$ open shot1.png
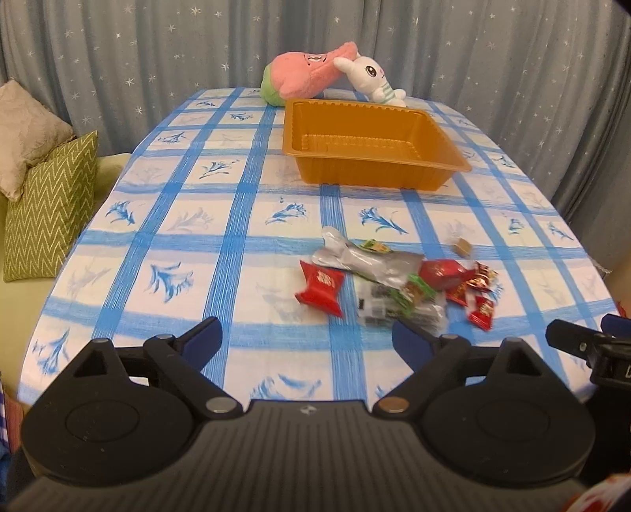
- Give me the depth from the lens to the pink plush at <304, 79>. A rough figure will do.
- Looks like 55 centimeters.
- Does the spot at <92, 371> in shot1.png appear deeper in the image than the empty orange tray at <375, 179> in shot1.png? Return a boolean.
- false
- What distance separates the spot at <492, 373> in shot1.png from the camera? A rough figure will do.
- I'd say 6 centimeters.
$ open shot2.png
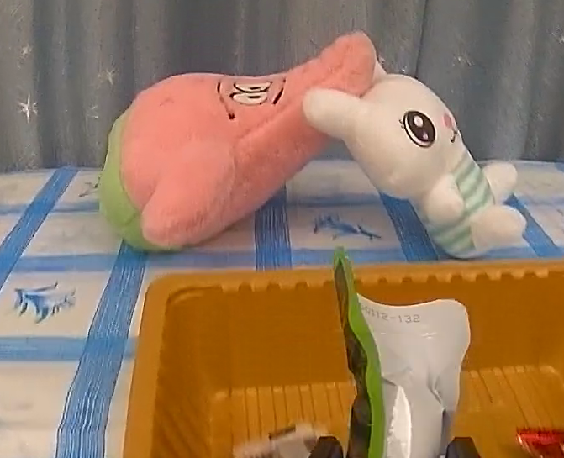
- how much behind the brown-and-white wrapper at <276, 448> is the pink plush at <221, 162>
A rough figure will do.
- The pink plush at <221, 162> sits 16 centimeters further back.
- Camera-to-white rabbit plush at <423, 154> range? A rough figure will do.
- About 44 centimeters.
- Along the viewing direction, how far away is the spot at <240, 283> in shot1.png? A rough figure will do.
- Maybe 28 centimeters.
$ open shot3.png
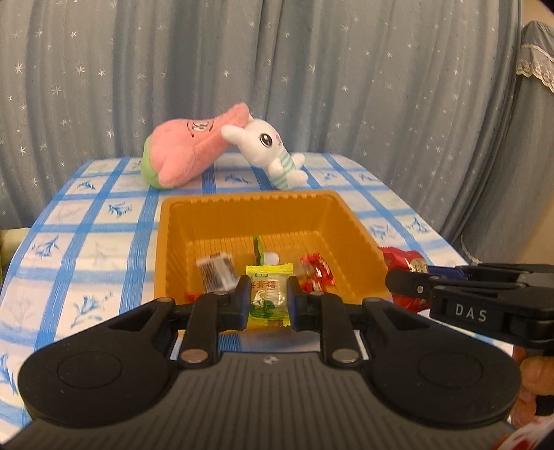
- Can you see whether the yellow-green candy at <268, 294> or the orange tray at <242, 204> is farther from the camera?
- The orange tray, it's more distant.
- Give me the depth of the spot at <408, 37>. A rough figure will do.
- Depth: 59 centimeters.
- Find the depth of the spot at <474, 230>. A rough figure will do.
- Maybe 106 centimeters.
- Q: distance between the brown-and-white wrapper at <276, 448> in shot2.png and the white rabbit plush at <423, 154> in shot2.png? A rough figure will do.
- About 24 centimeters, straight-line.
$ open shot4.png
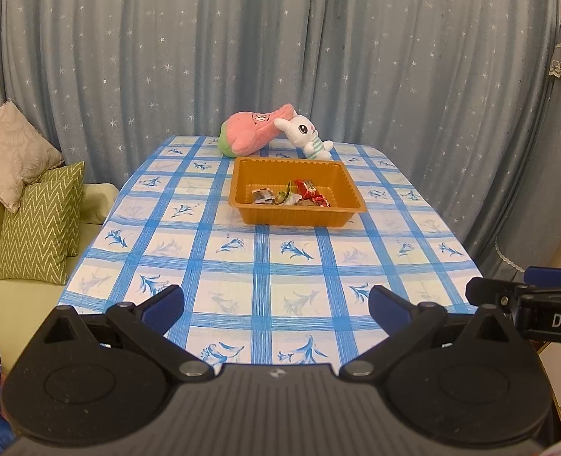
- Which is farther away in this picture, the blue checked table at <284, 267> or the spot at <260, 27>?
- That would be the spot at <260, 27>.
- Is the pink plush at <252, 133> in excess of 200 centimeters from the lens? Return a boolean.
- false
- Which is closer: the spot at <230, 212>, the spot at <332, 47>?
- The spot at <230, 212> is closest.
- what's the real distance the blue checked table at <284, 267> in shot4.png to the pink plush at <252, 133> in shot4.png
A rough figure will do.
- Around 44 centimeters, point to point.
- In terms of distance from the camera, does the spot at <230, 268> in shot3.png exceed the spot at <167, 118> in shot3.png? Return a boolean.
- false
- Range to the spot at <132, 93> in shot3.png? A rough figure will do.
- Somewhere near 56 centimeters.
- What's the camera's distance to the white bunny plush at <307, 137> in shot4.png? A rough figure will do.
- Around 76 centimeters.
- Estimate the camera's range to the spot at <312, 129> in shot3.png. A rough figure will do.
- 77 centimeters or so.
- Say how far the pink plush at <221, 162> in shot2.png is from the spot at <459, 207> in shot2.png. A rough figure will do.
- roughly 18 centimeters
